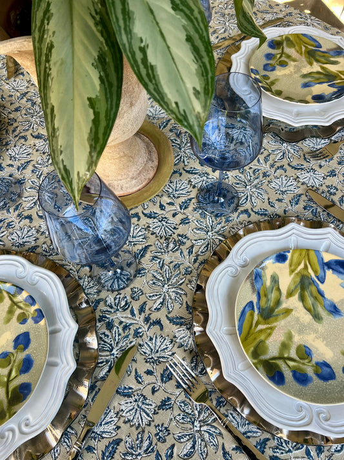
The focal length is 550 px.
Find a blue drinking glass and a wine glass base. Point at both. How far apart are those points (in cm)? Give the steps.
Blue drinking glass: at (229, 138), depth: about 74.1 cm
Wine glass base: at (116, 272), depth: about 72.9 cm
Difference in the image plane: about 23.4 cm
Depth difference = 74.1 - 72.9 = 1.2 cm
Total distance = sqrt(difference in the image plane^2 + depth difference^2) = sqrt(23.4^2 + 1.2^2) = 23.4 cm
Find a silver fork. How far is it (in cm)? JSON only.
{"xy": [325, 152], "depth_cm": 82.2}
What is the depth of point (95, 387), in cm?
65.2
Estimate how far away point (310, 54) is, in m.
0.864
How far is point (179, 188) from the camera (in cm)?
80.7
